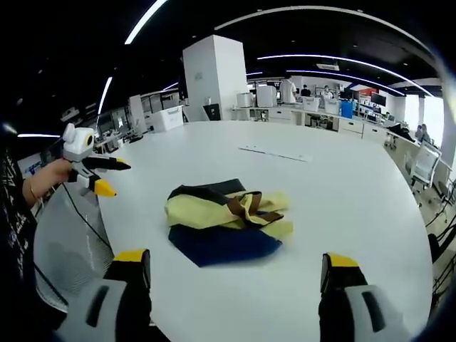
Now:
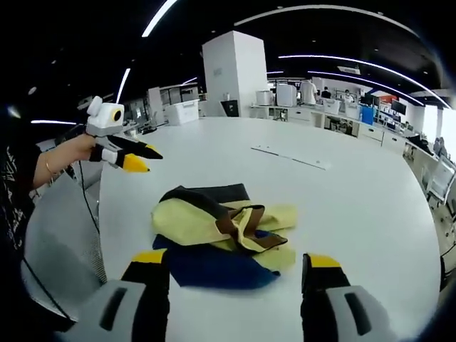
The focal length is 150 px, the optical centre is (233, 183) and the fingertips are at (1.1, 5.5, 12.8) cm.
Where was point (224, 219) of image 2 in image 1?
[233, 202]
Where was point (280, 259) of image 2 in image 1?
[281, 230]
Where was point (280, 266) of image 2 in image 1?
[281, 235]
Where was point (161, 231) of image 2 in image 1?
[179, 220]
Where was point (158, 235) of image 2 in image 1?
[176, 225]
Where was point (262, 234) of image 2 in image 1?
[263, 213]
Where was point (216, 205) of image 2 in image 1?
[221, 196]
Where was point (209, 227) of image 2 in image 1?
[220, 211]
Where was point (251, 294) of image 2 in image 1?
[262, 262]
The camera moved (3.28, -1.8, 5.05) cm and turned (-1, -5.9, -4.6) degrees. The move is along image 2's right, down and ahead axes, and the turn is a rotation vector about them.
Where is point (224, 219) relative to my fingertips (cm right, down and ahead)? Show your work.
In image 1: (233, 202)
Lens distortion: small
Corrected for the turn = (233, 202) rotated by (1, 5.9, 4.6) degrees = (247, 200)
Disparity in x = 247 - 224 = 23 px
Pixels from centre = 247 - 233 = 14 px
Depth = (focal length × move right - pixels from centre × move ahead) / disparity = (150 × 3.28 - 14 × 5.05) / 23 = (492 - 70.7) / 23 = 421.3 / 23 = 18.3 cm
Right of the camera ≈ -1.2 cm
Down from the camera ≈ 4.6 cm
Offset = (right, down, depth) - fingertips = (-1.2, 4.6, 18.3) - (1.1, 5.5, 12.8) = (-2.3, -0.9, 5.5) cm
Between the fingers? no
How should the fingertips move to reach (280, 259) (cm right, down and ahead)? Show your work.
In image 1: (281, 230)
Lens distortion: too large to triangulate
Estimated depth ≈ 15.8 cm
Right of the camera ≈ 5.6 cm
Down from the camera ≈ 9.2 cm
Offset = (right, down, depth) - fingertips = (5.6, 9.2, 15.8) - (1.1, 5.5, 12.8) = (4.5, 3.7, 3.0) cm
Between the fingers? no
